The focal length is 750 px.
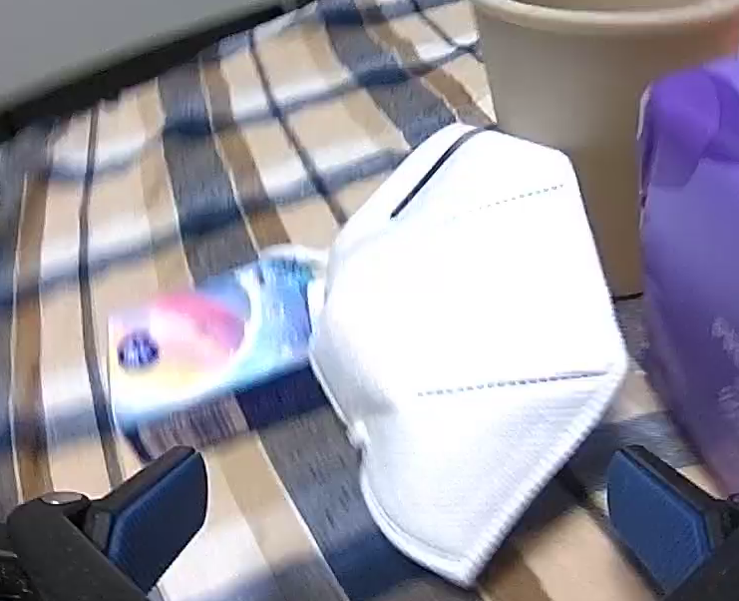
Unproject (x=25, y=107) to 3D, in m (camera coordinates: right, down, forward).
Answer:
(-0.733, -0.403, 1.422)

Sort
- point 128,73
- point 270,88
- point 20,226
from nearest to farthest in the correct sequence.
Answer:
point 20,226
point 270,88
point 128,73

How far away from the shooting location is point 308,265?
0.782 feet

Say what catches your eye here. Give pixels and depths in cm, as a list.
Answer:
- beige cup (602, 44): 17.2 cm
- folded white face mask (472, 333): 17.1 cm
- plaid cloth (131, 165): 36.8 cm
- small colourful tissue packet (213, 343): 22.1 cm

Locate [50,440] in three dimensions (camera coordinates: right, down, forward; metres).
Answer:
(-0.108, 0.047, 0.232)

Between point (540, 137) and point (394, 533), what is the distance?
116 mm

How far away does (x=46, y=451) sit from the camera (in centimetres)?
22.8

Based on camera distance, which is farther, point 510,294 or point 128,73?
point 128,73

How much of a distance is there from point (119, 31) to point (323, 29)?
0.815 meters

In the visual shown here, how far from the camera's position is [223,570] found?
0.606 feet

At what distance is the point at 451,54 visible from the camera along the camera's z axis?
16.07 inches

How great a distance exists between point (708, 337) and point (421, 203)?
0.085 metres

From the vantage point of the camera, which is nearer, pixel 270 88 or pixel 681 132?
pixel 681 132

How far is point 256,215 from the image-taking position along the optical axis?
313 mm

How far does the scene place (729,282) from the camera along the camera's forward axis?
13.9cm

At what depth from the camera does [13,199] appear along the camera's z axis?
1.139 ft

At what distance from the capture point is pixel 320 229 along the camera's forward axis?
298mm

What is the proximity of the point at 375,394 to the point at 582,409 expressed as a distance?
0.161 ft
